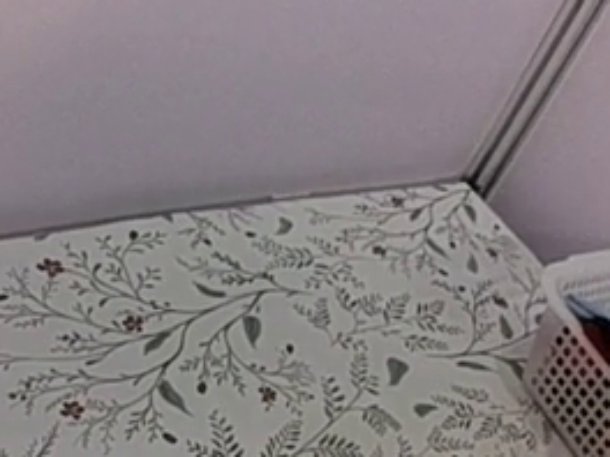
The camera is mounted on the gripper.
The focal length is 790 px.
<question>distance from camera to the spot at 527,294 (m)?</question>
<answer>That's 0.753 meters.</answer>
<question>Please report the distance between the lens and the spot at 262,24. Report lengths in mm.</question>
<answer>587 millimeters or so.</answer>
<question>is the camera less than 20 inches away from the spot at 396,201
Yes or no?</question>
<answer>No.</answer>
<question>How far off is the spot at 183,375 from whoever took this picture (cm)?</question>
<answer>Around 52.3 centimeters.</answer>
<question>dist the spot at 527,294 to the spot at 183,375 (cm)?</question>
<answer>roughly 38.1 centimeters</answer>
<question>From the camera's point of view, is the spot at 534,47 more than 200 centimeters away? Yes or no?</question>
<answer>No.</answer>
